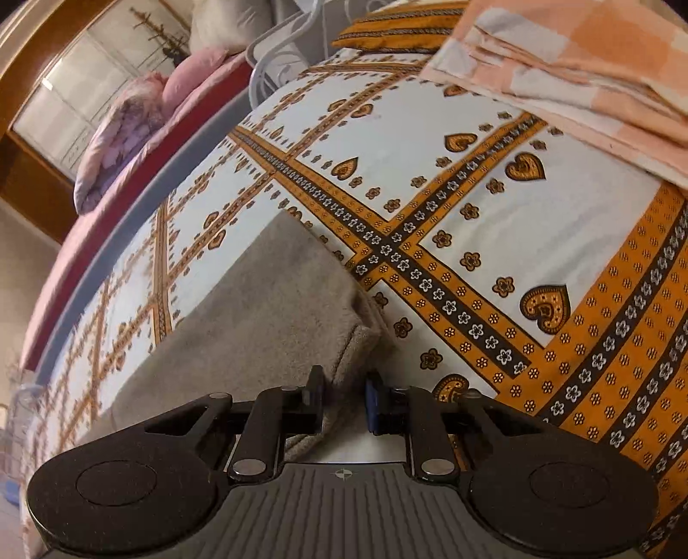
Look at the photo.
**How much distance separates the camera from the spot at pixel x=405, y=113? No need to be exact. Don't use digits.**
Two hundred sixty-one millimetres

**Kindly provide the distance between the spot at pixel x=504, y=204 and the spot at pixel x=116, y=413. No need to be exact. Don't use digits.**
Three hundred forty-four millimetres

**Give the pixel coordinates of the peach-and-white checked cloth.**
x=572, y=73

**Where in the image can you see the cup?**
Not in this picture

